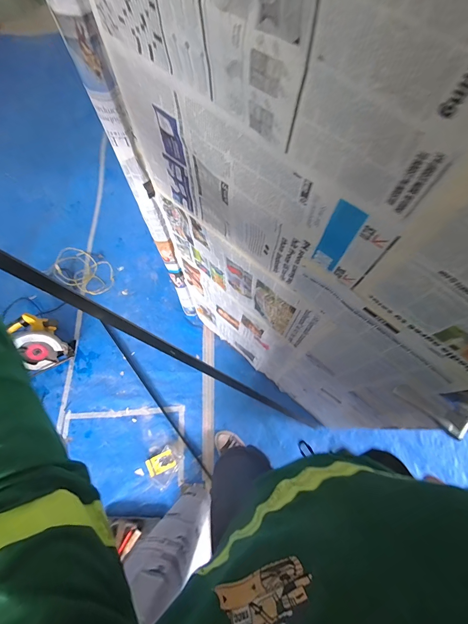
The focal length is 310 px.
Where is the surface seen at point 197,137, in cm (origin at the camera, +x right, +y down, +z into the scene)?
(-5.3, -25.9, 45.2)

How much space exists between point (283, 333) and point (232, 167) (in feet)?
1.559

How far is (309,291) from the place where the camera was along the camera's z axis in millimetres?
562

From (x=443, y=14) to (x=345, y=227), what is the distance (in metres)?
0.211

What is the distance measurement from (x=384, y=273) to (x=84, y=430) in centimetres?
141.3

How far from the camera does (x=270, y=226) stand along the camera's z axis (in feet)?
1.622

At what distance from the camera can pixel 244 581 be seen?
0.234 metres

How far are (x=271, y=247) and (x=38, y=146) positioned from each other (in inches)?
79.11

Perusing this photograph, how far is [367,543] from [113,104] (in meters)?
0.716

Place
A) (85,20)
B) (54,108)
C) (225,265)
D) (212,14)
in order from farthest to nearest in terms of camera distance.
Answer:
(54,108)
(225,265)
(85,20)
(212,14)

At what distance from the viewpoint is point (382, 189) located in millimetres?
308

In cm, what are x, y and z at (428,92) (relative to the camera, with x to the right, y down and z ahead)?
(14.1, -15.8, 22.1)

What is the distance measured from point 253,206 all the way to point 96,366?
4.247 feet

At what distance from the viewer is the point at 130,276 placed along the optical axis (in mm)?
1652

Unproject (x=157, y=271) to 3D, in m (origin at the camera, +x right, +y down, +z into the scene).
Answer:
(-0.416, -0.223, 1.670)

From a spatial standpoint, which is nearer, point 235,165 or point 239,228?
point 235,165

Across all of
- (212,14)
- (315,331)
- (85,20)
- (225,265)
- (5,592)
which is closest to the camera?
(5,592)

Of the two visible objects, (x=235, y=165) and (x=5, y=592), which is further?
(x=235, y=165)

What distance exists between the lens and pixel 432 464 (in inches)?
51.80

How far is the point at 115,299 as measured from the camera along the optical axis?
5.238 ft

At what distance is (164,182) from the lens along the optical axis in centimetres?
65.8

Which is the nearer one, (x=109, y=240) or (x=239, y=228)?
(x=239, y=228)

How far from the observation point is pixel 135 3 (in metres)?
0.353
